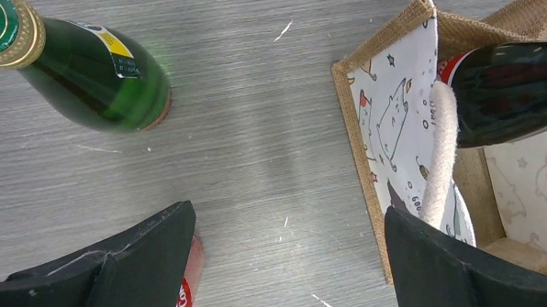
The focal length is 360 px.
In this image, the depth of the green bottle is roughly eighteen centimetres.
The approach depth from the fingertips to the gold cap is about four centimetres.
In the photo, the green bottle is found to the left of the gripper.
The off-center distance of the gold cap from the gripper centerline is ten centimetres to the left.
